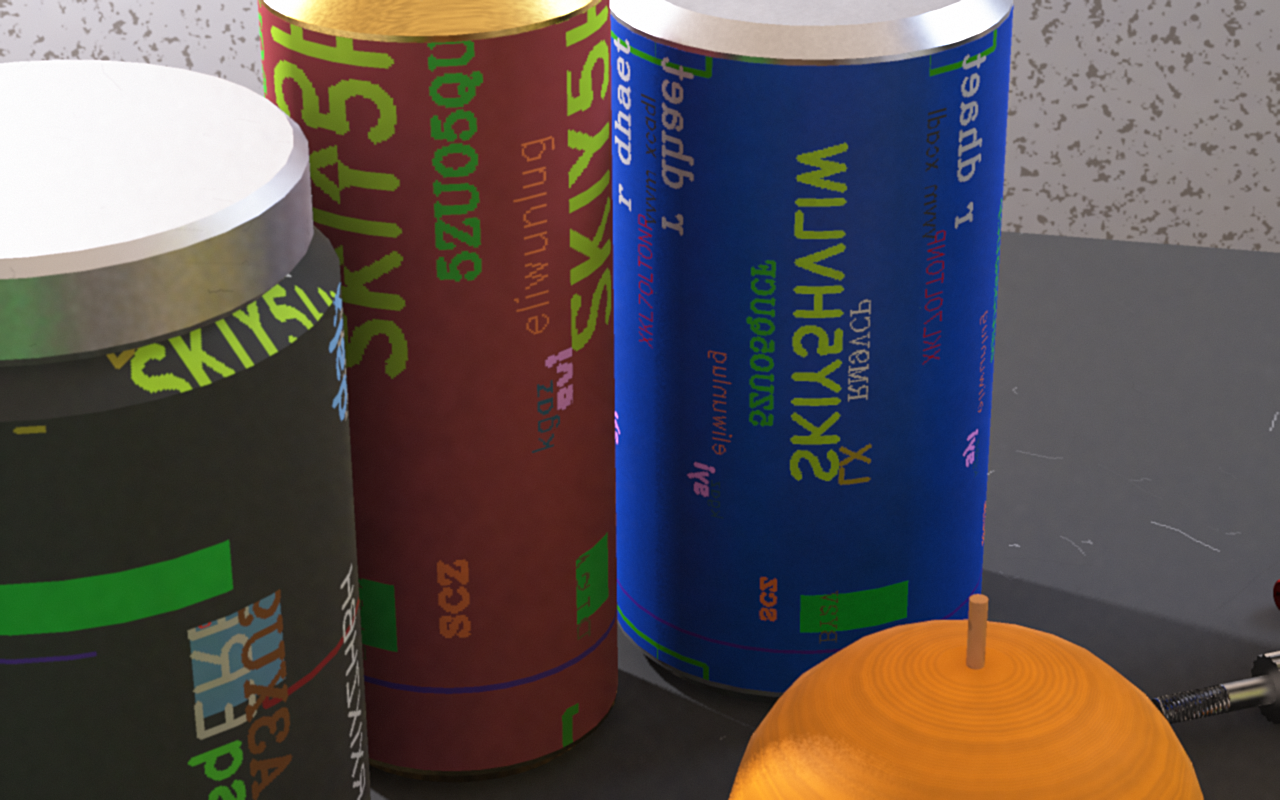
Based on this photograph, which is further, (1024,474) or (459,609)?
(1024,474)

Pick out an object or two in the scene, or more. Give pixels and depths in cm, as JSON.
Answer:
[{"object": "bolt", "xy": [1229, 695], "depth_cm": 47.2}]

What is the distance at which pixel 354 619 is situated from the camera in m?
0.411

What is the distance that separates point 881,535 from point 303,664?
0.114 m

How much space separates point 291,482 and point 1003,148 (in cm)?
14.3

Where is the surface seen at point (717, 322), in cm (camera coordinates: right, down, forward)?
(1.2, -1.2, 45.1)

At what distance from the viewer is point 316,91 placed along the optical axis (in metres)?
0.412

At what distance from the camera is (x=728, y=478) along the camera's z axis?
463mm

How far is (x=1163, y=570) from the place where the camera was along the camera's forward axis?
0.525 m

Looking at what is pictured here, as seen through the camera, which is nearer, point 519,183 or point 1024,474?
point 519,183

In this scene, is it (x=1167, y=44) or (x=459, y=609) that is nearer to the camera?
(x=459, y=609)

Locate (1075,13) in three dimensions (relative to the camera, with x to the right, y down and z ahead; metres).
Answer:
(0.127, -0.113, 0.826)

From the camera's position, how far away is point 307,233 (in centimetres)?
38.4

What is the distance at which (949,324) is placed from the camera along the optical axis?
45.7 centimetres

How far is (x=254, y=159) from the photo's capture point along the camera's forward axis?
1.244 feet

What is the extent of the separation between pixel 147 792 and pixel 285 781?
22 mm

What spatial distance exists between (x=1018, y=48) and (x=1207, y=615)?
1.163 ft

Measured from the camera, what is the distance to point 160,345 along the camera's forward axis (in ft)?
1.189
